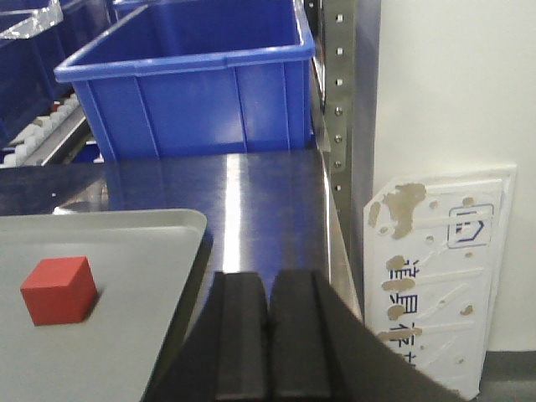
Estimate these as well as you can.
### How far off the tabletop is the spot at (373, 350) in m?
0.160

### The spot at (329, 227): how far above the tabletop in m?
0.000

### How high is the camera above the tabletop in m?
0.222

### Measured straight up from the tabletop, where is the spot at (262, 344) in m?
0.158

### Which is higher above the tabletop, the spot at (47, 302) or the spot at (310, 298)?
spot at (310, 298)

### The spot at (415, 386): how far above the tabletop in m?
0.163

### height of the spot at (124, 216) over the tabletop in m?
0.020

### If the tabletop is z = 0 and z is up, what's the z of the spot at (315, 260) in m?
0.000

